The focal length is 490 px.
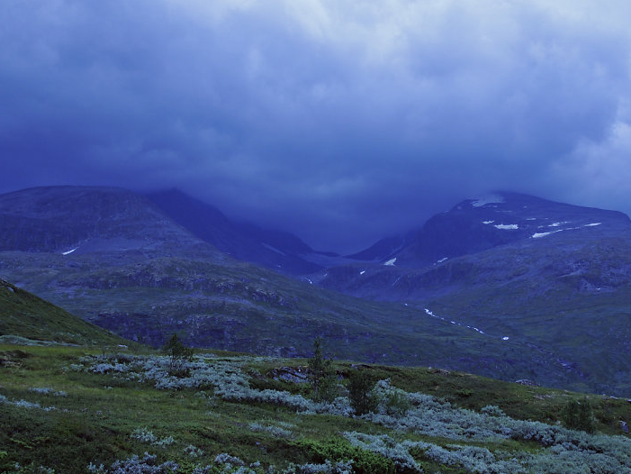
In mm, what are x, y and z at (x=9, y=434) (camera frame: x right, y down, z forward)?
(-10133, 6647, 17975)

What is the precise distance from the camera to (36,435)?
1819 cm

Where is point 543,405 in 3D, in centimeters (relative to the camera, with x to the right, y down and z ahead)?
(2362, 1744, 4852)

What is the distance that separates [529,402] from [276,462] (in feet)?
125

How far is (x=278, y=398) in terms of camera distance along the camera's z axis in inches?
1511

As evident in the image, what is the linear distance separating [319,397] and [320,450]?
63.7ft

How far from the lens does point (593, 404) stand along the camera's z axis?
50.1 m

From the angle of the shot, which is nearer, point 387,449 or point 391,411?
point 387,449

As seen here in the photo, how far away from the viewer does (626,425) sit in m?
44.8

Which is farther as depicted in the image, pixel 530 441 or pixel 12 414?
pixel 530 441

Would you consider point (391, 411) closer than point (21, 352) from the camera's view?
Yes

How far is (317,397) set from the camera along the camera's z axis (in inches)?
1651

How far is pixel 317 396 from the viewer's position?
42.2 metres

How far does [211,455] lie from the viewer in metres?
20.0

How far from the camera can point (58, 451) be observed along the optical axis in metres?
17.6

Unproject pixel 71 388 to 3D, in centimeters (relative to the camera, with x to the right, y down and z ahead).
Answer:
(-1472, 932, 3228)

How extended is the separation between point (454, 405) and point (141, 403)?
2926 cm

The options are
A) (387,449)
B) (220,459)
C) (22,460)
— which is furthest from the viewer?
(387,449)

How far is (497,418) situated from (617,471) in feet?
46.7

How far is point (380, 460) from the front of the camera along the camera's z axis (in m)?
22.5

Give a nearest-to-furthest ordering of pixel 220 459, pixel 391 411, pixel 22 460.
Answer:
pixel 22 460, pixel 220 459, pixel 391 411

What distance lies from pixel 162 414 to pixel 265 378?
20.0m

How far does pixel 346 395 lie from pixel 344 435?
1666cm
